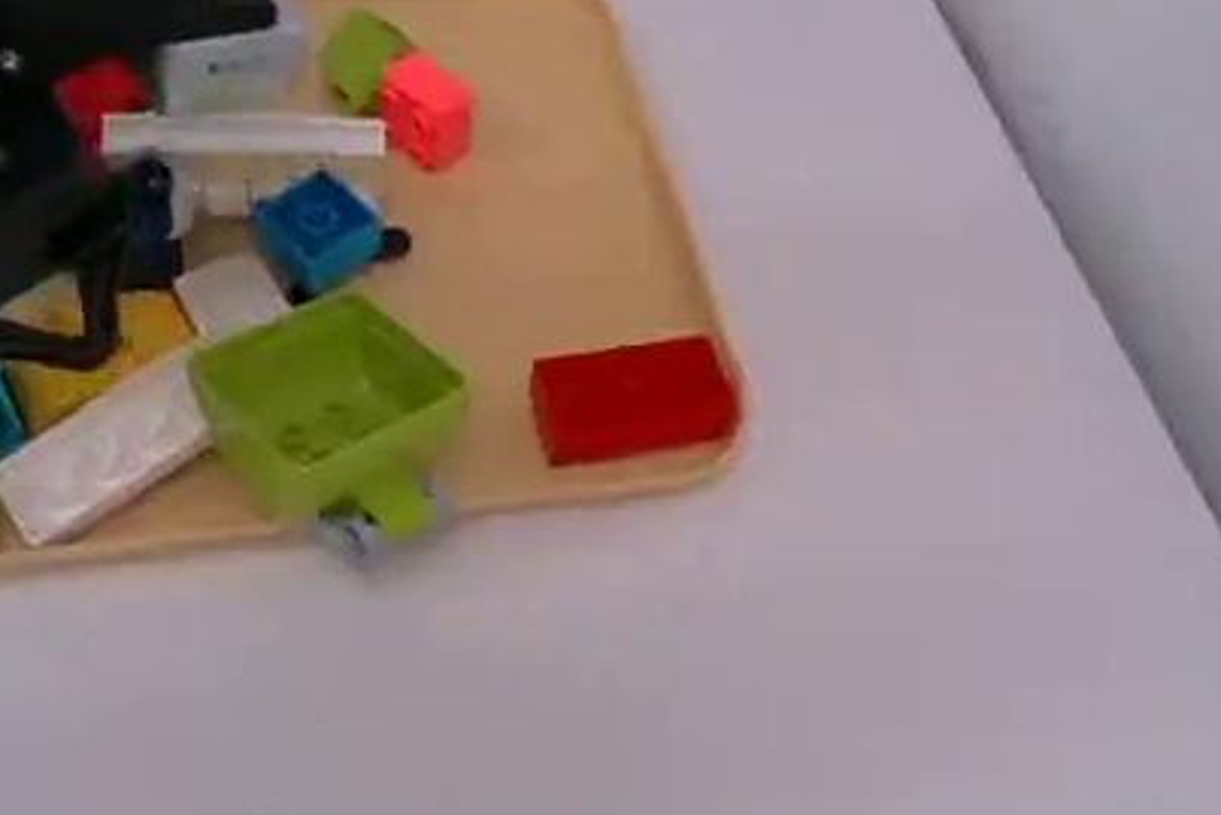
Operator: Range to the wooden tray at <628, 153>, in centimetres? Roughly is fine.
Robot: 49 cm
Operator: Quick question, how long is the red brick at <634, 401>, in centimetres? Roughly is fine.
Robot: 7 cm
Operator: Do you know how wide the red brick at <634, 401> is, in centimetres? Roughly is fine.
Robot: 4 cm
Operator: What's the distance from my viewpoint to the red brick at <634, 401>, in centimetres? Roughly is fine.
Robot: 40 cm
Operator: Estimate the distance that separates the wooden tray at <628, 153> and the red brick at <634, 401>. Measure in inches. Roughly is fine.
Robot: 6 in
